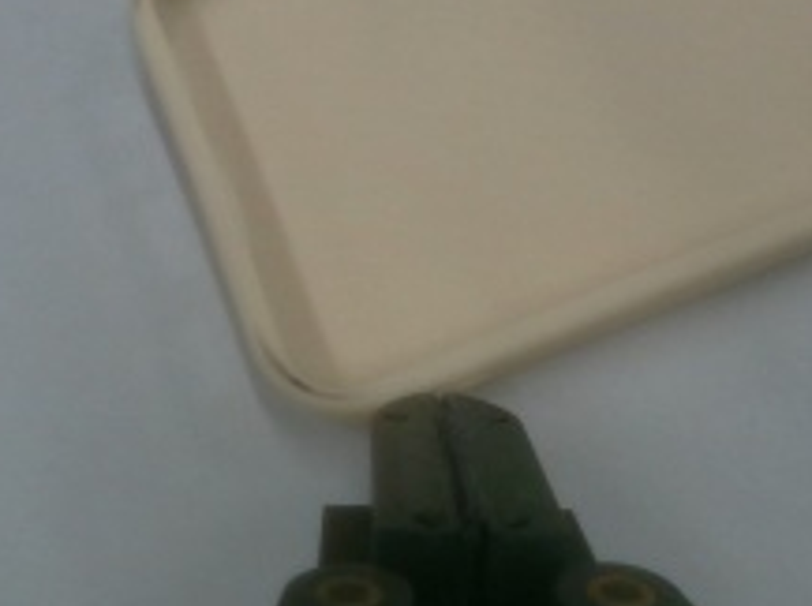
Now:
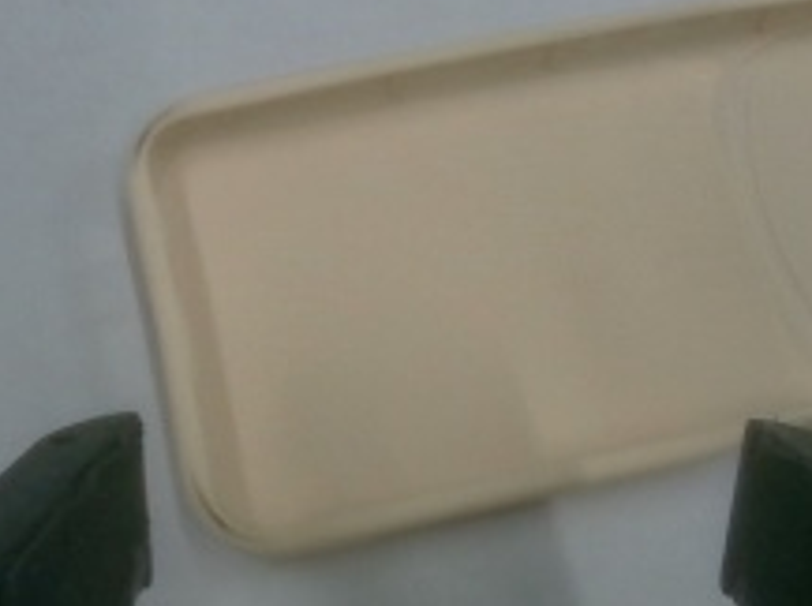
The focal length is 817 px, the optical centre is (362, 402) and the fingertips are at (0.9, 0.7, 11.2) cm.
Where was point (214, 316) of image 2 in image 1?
[259, 162]
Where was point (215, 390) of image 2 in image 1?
[273, 245]
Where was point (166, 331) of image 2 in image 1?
[208, 191]
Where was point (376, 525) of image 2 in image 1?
[483, 357]
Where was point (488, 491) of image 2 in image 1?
[613, 297]
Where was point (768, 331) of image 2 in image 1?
out of view
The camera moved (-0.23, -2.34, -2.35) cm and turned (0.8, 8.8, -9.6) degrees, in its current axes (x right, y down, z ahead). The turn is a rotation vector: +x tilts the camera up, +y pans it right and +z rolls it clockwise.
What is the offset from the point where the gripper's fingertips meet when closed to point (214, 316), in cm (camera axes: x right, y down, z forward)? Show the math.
Match in image 1: (259, 162)
Lens distortion: small
With the camera's turn undone = (259, 162) rotated by (-0.8, -8.8, 9.6) degrees = (172, 143)
Disparity in y = 143 - 316 = -173 px
Pixels from centre = 143 - 402 = -259 px
Depth = (focal length * move down - pixels from centre * move ahead) / disparity = (817 * (-2.34) - (-259) * (-2.35)) / (-173) = (-1911.78 - 608.65) / (-173) = -2520.43 / (-173) = 14.6 cm
Right of the camera = (x - centre x) * depth / focal length = (214 - 362) * 14.6 / 817 = -2.6 cm
Down from the camera = (y - centre y) * depth / focal length = (316 - 402) * 14.6 / 817 = -1.5 cm
From the fingertips = (right, down, depth) - fingertips = (-2.6, -1.5, 14.6) - (0.9, 0.7, 11.2) = (-3.5, -2.2, 3.4) cm
If I closed now, would that point be between the fingertips? no
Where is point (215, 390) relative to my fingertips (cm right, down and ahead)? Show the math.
Match in image 1: (273, 245)
Lens distortion: small
With the camera's turn undone = (273, 245) rotated by (-0.8, -8.8, 9.6) degrees = (171, 229)
Disparity in y = 229 - 390 = -161 px
Pixels from centre = 229 - 402 = -173 px
Depth = (focal length * move down - pixels from centre * move ahead) / disparity = (817 * (-2.34) - (-173) * (-2.35)) / (-161) = (-1911.78 - 406.55) / (-161) = -2318.33 / (-161) = 14.4 cm
Right of the camera = (x - centre x) * depth / focal length = (215 - 362) * 14.4 / 817 = -2.6 cm
Down from the camera = (y - centre y) * depth / focal length = (390 - 402) * 14.4 / 817 = -0.2 cm
From the fingertips = (right, down, depth) - fingertips = (-2.6, -0.2, 14.4) - (0.9, 0.7, 11.2) = (-3.5, -0.9, 3.2) cm
If I closed now, would that point be between the fingertips? no
